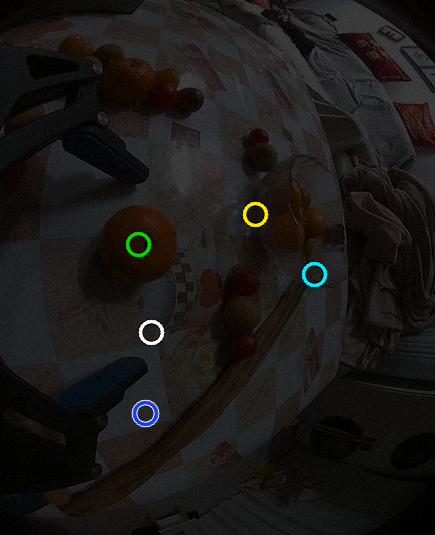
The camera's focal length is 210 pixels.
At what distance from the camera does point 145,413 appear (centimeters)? It's 11 cm away.
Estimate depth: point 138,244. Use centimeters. The depth is 8 cm.
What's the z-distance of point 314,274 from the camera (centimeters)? 19 cm.
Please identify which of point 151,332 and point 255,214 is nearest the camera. Point 151,332.
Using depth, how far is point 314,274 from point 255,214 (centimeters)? It's about 9 cm.
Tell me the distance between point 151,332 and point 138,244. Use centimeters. About 6 cm.
